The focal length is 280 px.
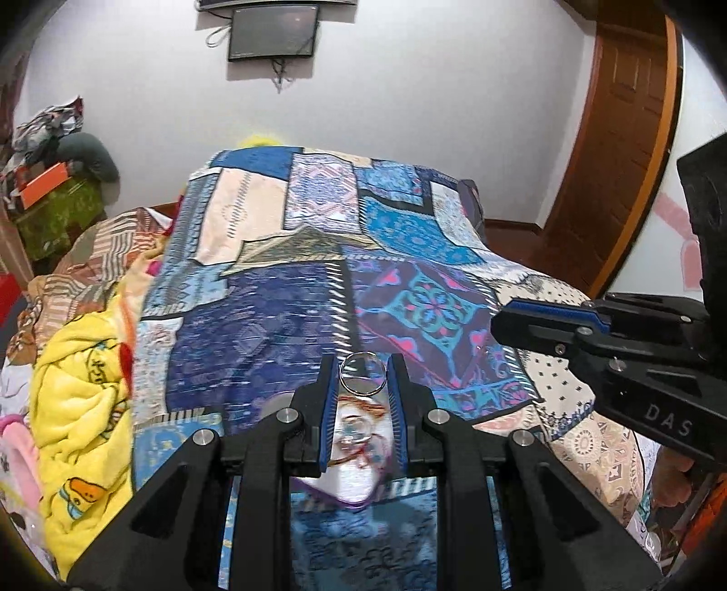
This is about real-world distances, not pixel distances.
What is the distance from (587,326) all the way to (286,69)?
144.3cm

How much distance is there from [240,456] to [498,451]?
7.3cm

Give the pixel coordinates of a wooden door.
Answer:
(618,150)

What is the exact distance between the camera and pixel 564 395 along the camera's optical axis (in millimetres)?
250

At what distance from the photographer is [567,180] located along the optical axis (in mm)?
1567

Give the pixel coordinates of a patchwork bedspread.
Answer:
[409,254]

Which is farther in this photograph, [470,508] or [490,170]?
[490,170]

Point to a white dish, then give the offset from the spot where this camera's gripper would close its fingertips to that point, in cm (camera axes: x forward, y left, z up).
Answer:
(352,477), offset (2.4, 0.8, -8.6)

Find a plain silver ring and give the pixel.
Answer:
(363,373)

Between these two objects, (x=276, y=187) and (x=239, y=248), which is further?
(x=276, y=187)

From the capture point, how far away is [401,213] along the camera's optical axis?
0.68m

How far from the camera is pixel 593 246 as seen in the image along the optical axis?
1.41 meters

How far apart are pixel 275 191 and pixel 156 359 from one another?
46.3 cm

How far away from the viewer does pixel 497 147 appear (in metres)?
1.48

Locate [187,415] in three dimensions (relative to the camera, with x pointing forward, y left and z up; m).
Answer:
(0.210, 0.170, -0.118)

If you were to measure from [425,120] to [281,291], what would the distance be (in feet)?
4.71

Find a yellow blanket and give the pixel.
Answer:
(77, 395)

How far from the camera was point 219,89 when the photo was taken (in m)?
0.92

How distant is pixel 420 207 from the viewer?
716 mm

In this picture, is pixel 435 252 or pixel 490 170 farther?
pixel 490 170

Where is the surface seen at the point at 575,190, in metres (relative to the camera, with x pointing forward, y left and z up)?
(1.515, -1.546, 0.754)

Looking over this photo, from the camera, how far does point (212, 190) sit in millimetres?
501
